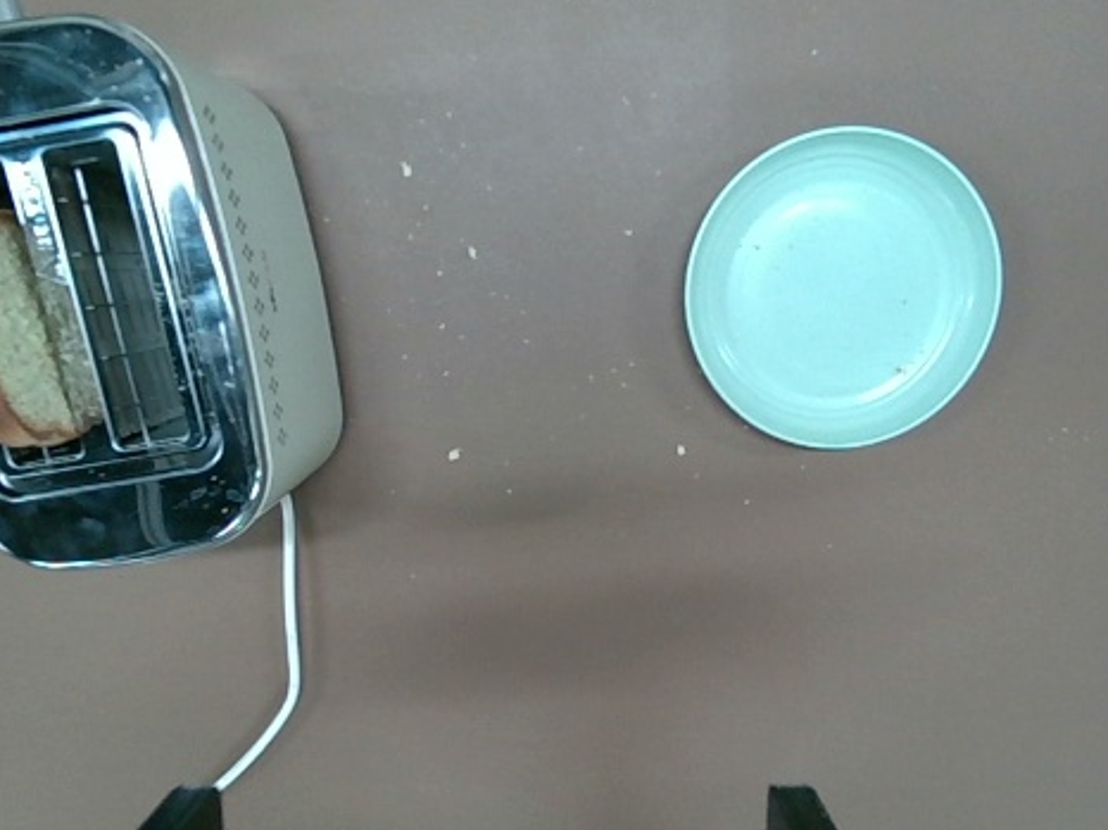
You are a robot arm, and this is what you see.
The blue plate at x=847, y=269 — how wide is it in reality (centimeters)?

19.7

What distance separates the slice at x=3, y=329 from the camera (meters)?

0.393

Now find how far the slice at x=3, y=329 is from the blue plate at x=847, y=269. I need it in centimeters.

47.0

